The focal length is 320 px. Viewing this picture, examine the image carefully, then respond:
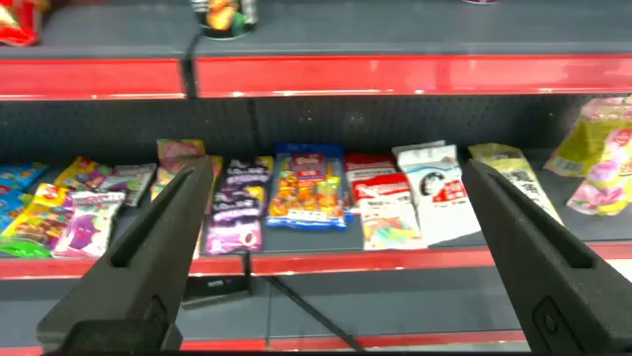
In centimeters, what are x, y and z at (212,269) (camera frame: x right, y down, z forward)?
(-20.1, 16.9, 63.2)

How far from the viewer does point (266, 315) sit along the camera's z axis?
927 mm

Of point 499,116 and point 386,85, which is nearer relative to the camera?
point 386,85

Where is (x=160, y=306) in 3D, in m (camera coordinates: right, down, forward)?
(-0.040, 0.032, 0.083)

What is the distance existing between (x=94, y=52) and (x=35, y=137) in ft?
1.969

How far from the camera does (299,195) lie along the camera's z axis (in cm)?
68.3

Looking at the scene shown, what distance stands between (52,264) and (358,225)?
0.609 m

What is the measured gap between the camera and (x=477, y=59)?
331 mm

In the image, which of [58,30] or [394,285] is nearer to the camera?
[58,30]

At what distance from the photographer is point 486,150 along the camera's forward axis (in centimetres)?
80.6

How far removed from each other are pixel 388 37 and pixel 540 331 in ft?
1.089

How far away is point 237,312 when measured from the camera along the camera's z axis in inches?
36.65

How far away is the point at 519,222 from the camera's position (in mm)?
93

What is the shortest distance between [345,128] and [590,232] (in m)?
0.567

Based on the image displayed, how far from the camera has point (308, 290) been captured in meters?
0.976

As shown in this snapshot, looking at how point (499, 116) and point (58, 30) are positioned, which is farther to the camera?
point (499, 116)

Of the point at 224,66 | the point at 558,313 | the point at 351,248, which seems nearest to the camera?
the point at 558,313

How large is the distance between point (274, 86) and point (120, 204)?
52.4 centimetres

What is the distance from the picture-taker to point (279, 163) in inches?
28.96

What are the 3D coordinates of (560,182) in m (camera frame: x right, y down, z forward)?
(0.580, -0.002, 0.761)

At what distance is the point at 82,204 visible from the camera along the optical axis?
675 millimetres

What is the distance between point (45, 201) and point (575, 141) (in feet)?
3.837

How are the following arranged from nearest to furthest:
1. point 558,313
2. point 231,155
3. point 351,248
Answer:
point 558,313 < point 351,248 < point 231,155
